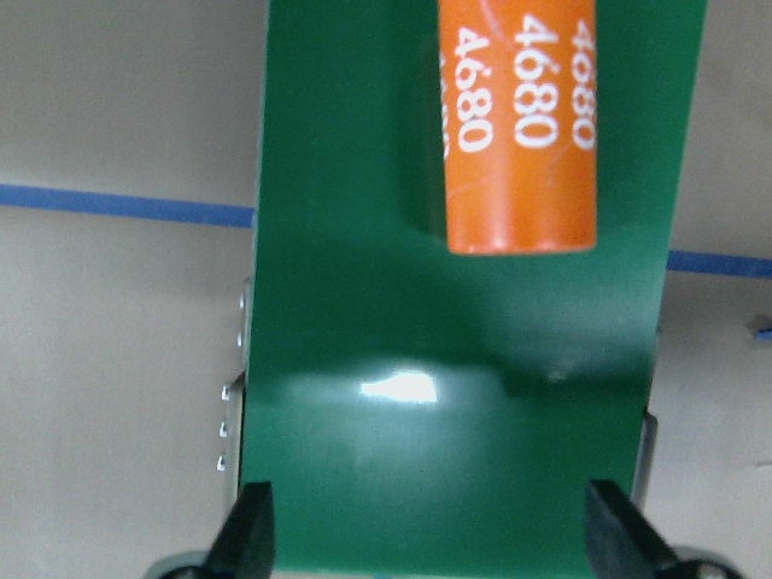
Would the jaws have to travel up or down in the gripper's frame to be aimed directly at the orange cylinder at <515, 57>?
up

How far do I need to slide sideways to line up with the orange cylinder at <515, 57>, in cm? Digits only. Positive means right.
+2.4

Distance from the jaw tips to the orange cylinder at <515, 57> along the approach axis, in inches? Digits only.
0.5

